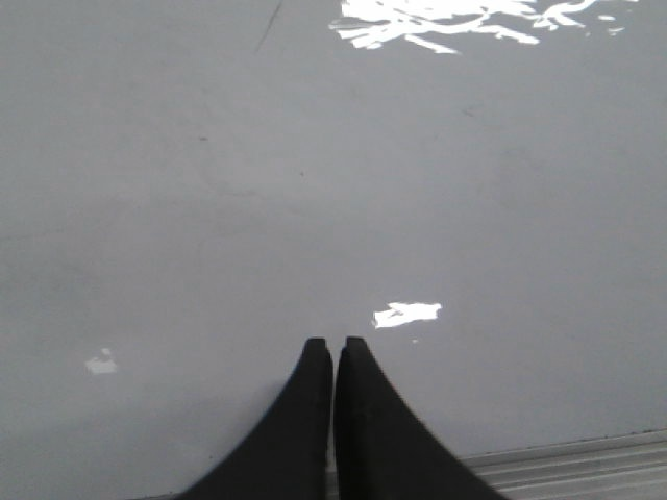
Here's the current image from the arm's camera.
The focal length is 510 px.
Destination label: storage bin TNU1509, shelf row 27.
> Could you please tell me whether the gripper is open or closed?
The gripper looks closed, or very nearly so, with only a thin gap between its fingers.
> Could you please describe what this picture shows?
The picture shows a plain, pale grey, shiny surface with a few small marks and bright light reflections, with two dark gripper fingers at the bottom and a ridged edge at the lower right.
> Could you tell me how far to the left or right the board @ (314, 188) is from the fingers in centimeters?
left by 0.5
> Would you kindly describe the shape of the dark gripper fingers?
The dark fingers taper towards their tips, together forming a roughly triangular shape.
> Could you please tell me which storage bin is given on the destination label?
The storage bin given on the label is TNU1509.
